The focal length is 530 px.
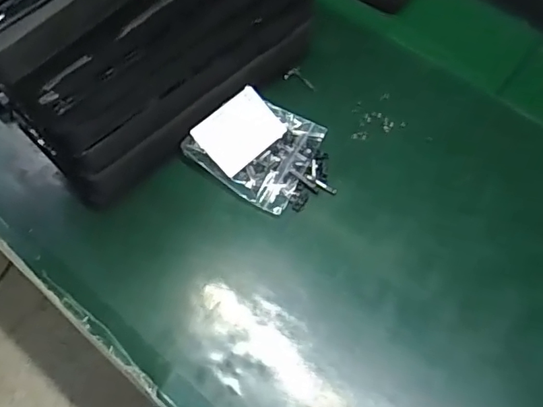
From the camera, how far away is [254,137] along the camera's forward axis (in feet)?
1.480

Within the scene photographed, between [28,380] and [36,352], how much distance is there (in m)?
0.054

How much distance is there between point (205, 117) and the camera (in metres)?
0.438

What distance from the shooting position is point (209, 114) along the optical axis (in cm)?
44.0

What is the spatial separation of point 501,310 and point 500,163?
0.132m

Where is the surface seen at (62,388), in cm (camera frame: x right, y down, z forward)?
(-42.5, 37.6, 107.2)

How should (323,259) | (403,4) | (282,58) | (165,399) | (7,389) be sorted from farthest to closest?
(7,389), (403,4), (282,58), (323,259), (165,399)

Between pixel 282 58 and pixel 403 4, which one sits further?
pixel 403 4

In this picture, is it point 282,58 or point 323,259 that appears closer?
point 323,259

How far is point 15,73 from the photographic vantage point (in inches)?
10.33

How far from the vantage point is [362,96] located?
498 millimetres

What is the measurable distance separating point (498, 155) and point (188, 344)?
0.304 m

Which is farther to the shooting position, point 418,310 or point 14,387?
point 14,387

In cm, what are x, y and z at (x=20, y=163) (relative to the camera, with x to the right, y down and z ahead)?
(-22.2, -3.6, 46.8)

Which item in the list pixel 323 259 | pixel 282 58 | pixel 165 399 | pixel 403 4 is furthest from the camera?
pixel 403 4

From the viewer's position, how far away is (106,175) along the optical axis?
409 mm

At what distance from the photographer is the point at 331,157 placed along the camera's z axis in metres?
0.461

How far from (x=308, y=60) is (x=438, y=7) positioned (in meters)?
0.156

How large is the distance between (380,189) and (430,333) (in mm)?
125

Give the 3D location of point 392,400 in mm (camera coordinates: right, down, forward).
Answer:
(86, 141, 377)

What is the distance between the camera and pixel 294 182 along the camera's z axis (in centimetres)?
44.4

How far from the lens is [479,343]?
0.384 m

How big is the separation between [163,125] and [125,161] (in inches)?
1.61
